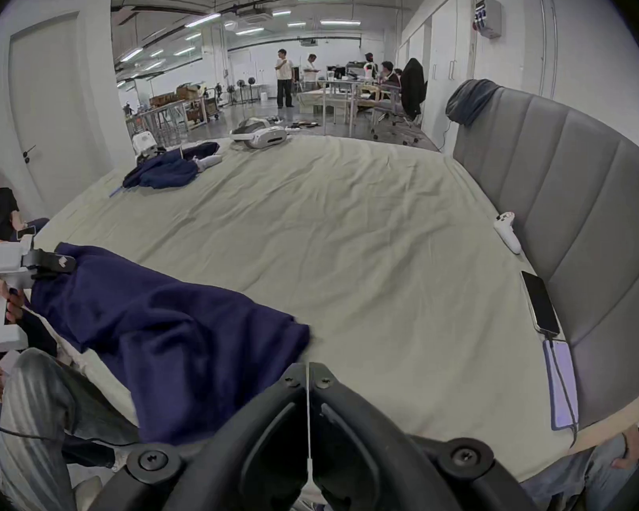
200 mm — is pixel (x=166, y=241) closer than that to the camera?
No
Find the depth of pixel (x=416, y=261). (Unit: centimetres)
38.1 cm
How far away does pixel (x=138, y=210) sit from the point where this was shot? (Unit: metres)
0.520 m
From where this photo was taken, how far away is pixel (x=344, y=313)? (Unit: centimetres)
30.5 cm
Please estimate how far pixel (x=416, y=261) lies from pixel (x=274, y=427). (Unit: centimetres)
37.5 cm
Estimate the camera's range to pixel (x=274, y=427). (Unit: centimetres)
6.1 cm
